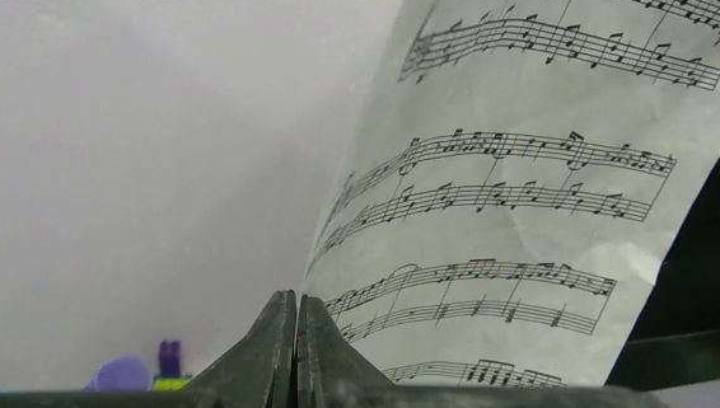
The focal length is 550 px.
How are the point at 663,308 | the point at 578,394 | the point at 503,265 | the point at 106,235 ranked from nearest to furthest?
1. the point at 578,394
2. the point at 503,265
3. the point at 663,308
4. the point at 106,235

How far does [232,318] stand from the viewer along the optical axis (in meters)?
0.868

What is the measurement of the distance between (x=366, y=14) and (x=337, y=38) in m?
0.051

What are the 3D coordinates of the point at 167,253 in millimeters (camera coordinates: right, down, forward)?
(-279, 71, 768)

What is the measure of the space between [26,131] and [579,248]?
2.081ft

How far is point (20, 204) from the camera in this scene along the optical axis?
2.108 feet

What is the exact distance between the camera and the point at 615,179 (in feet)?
0.653

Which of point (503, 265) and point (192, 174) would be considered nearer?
point (503, 265)

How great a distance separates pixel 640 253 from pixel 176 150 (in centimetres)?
62.1

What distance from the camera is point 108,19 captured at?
2.007 feet

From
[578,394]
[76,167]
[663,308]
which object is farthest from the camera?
[76,167]

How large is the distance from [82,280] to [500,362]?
684 mm

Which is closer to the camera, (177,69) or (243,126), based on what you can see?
(177,69)

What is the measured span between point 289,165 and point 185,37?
0.761ft

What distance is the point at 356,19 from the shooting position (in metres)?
0.760

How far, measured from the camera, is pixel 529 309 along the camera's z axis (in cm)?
19.6

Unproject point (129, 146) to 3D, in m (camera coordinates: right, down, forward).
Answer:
(-0.295, -0.073, 0.681)

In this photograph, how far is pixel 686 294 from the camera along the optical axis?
0.343 metres

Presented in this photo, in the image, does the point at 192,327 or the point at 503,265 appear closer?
the point at 503,265

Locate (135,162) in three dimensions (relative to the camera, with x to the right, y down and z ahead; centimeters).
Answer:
(-29.2, -5.5, 69.3)

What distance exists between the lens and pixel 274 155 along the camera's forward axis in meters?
0.786

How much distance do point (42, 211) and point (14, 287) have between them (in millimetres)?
118

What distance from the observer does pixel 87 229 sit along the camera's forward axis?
69.6 centimetres
